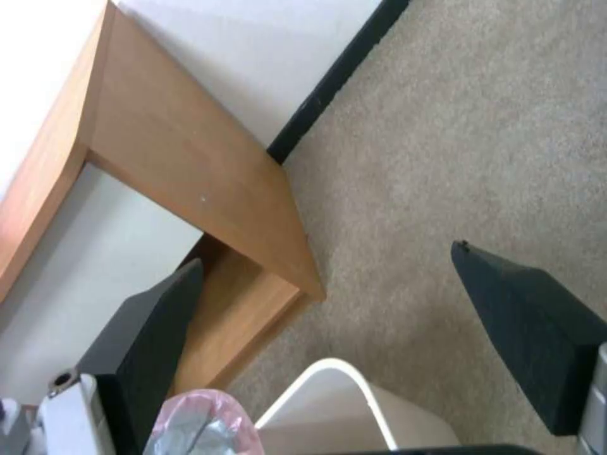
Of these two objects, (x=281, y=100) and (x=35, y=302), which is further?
(x=281, y=100)

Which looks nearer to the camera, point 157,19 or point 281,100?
point 157,19

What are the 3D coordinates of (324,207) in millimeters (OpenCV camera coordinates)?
(44, -36, 681)

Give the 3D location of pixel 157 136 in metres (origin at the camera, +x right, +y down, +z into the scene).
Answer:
(-0.198, -0.093, 0.413)

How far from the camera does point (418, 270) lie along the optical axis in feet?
1.667

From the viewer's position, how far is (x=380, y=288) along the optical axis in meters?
0.540

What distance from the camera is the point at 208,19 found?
58.5 centimetres

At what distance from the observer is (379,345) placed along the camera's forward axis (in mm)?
512

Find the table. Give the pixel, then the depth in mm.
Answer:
(183, 158), 438 mm

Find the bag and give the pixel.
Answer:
(202, 423)

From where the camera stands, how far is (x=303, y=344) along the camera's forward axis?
603 mm

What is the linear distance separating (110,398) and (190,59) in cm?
63.3

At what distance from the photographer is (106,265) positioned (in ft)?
1.265

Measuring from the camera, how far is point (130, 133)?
1.209 ft

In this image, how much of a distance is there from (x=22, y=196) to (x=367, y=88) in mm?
638

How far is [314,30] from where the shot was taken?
0.665m

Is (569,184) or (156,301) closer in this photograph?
(156,301)

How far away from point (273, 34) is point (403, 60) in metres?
0.281

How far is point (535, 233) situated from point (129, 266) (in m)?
0.549
